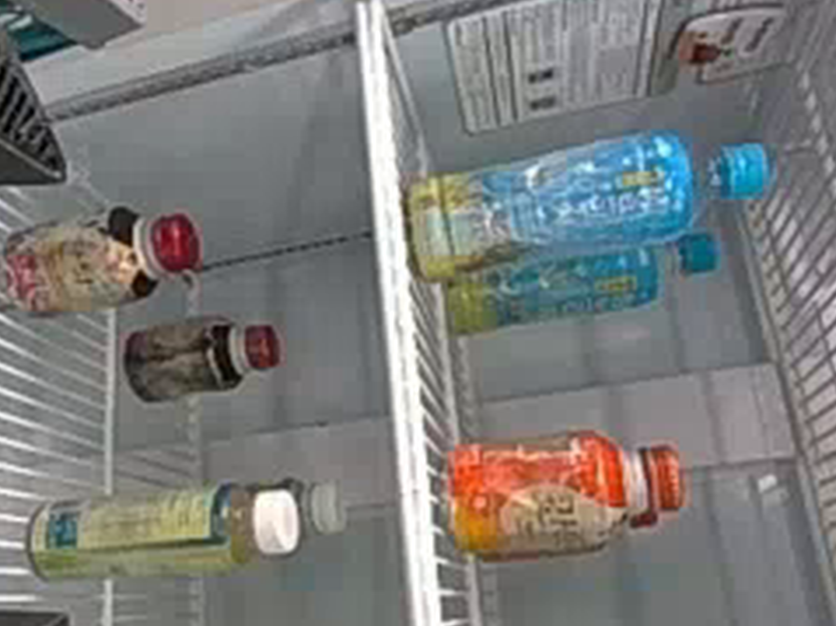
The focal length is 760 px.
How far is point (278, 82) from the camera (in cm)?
55.1
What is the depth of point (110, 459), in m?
0.637
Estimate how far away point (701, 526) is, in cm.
67.2
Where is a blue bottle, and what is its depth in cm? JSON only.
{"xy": [610, 194], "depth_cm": 43.4}
